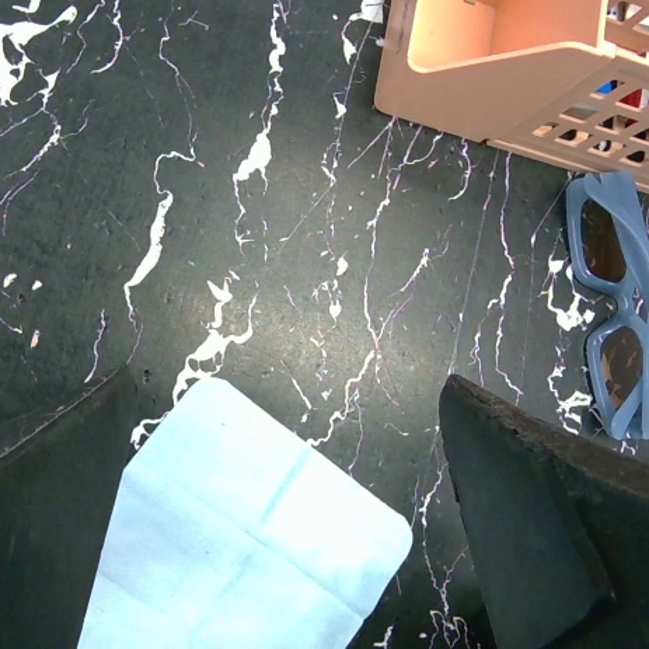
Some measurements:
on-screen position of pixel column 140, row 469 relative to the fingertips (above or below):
below
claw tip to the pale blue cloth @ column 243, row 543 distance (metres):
0.14
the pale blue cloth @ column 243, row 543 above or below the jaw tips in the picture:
below
